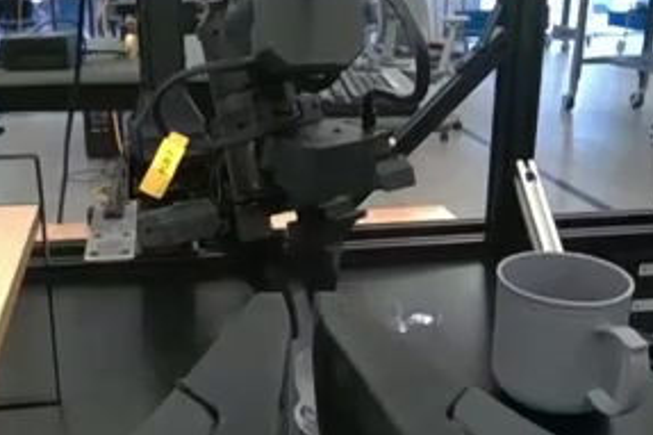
Q: Do you know how wide the mug is? Round it.
A: 9 cm.
Q: Estimate the distance between the camera and the handle at pixel 615,401. Round it.
A: 46 cm.
Q: Distance of the mug from the lens? Round it.
A: 47 cm.
